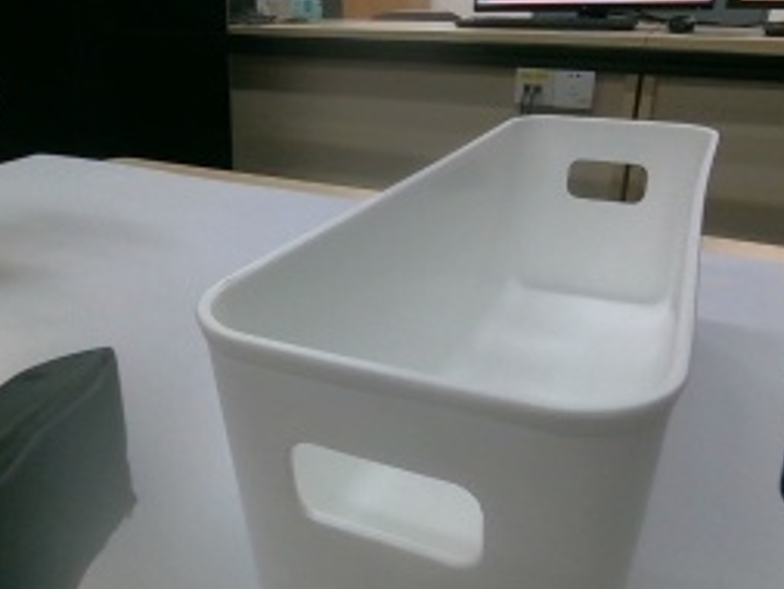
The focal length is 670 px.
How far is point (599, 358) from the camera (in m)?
0.32
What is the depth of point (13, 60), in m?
1.49
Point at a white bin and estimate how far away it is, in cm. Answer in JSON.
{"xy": [450, 345], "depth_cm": 30.9}
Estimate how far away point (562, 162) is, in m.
0.35
